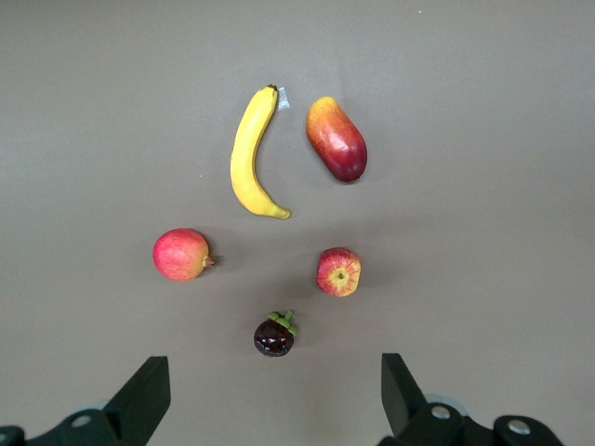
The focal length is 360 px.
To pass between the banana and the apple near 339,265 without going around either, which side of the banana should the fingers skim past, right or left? right
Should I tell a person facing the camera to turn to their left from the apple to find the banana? no
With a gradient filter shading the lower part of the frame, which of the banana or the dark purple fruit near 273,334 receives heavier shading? the dark purple fruit
